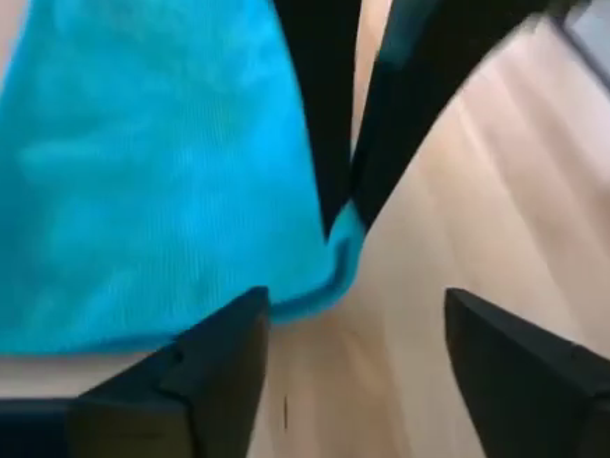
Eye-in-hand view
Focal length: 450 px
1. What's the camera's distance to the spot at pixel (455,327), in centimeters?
About 9.7 cm.
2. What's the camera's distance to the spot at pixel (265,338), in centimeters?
About 10.1 cm.
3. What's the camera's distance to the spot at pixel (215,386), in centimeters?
About 6.8 cm.
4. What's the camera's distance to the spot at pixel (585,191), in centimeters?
About 24.7 cm.
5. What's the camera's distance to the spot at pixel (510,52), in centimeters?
About 32.7 cm.
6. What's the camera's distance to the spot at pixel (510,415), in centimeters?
About 7.6 cm.
